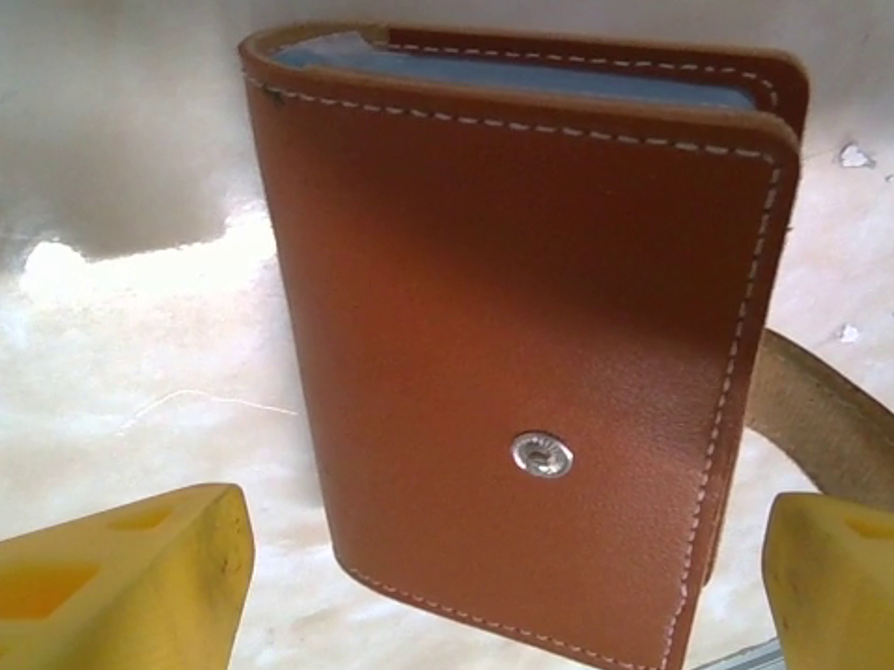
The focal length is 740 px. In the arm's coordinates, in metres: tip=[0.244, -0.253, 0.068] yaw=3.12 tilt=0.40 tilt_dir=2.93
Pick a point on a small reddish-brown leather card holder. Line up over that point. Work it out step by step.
Small reddish-brown leather card holder: at (516, 342)
Going straight down, the gripper lands at: (463, 434)
Gap right in the picture: about 0.006 m
Gap up in the picture: about 0.017 m
Picture right, in the arm's axes = (cos(yaw), sin(yaw)) = (cos(3.12), sin(3.12)) = (-1.000, 0.022)
Picture up, in the arm's axes = (-sin(yaw), cos(yaw)) = (-0.022, -1.000)
Move = gap right * picture right + gap up * picture up = 0.006 * (-1.000, 0.022) + 0.017 * (-0.022, -1.000) = (-0.006, -0.017) m
New position = tip + move = (0.244, -0.253) + (-0.006, -0.017) = (0.238, -0.270) m
Distance to move = sqrt((-0.006)^2 + (-0.017)^2) = 0.018 m
Lined up before moving (within 0.02 m)? 0.018 < 0.02, so yes
